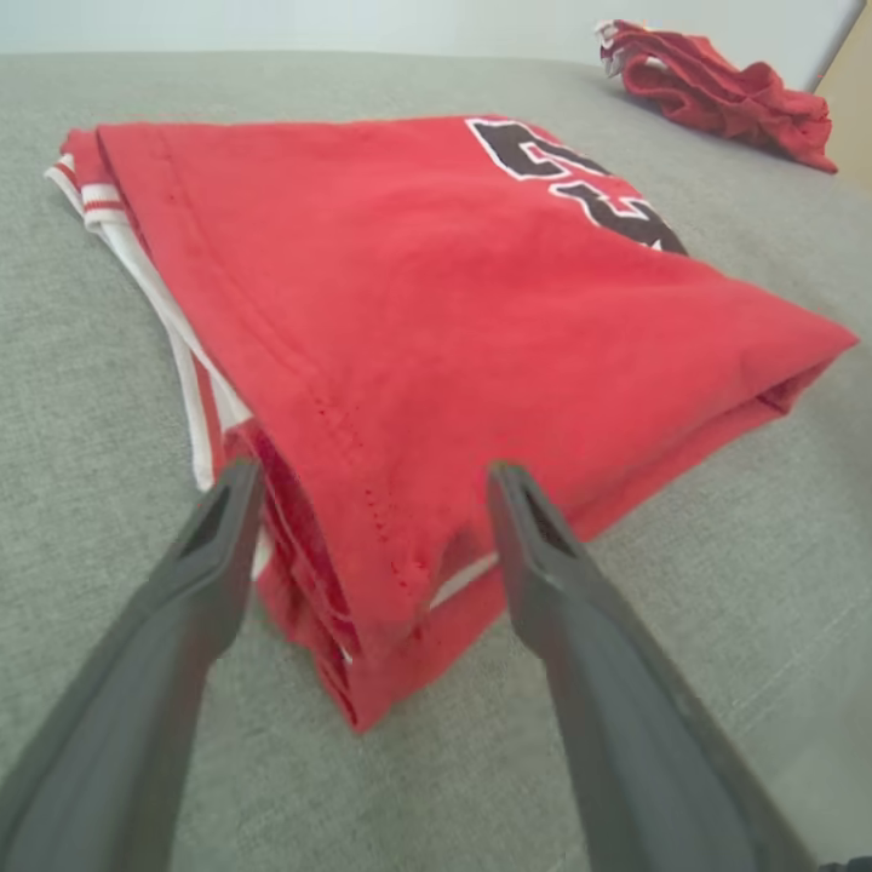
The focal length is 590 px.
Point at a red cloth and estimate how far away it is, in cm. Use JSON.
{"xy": [726, 101], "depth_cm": 38.7}
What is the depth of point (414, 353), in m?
0.143
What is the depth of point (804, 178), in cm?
40.6
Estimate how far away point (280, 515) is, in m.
0.117
